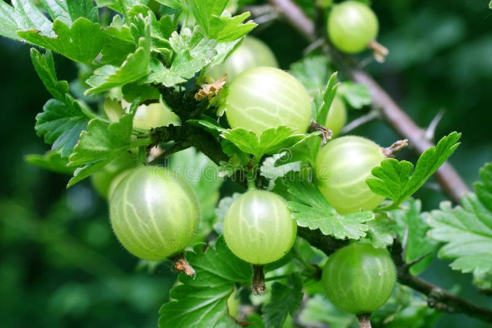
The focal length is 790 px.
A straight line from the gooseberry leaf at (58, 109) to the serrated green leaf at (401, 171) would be 7 centimetres long.
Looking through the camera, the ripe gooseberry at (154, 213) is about 15 centimetres away.
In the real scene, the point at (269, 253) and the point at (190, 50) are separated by 4 centimetres, point to point.
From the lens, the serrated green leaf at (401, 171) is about 16 centimetres away.
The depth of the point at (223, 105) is 16 centimetres.
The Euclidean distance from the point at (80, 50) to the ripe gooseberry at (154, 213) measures 3 centimetres.
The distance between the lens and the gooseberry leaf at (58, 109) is 16 centimetres.
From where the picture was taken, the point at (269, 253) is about 15 centimetres away.
